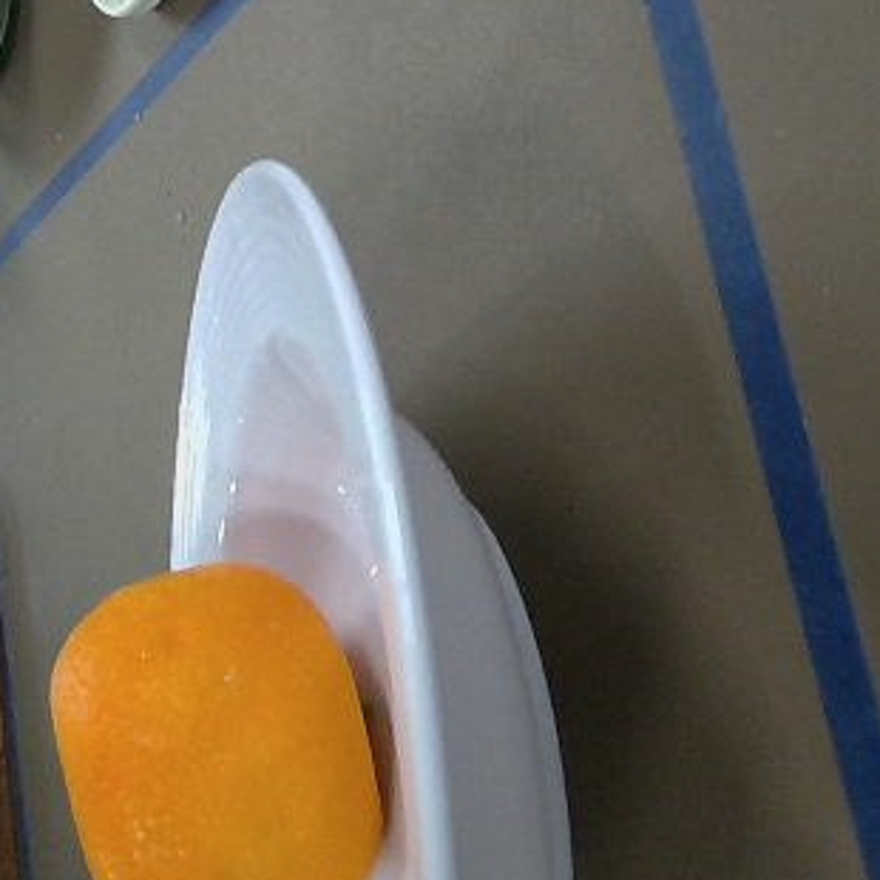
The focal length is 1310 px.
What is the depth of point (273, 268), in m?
0.252
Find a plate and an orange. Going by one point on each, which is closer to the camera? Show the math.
Plate: at (305, 481), depth ~ 25.9 cm
Orange: at (205, 699), depth ~ 20.8 cm
Compare the depths: 20.8 < 25.9
Answer: orange
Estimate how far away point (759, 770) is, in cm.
20.7
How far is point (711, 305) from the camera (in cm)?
21.8
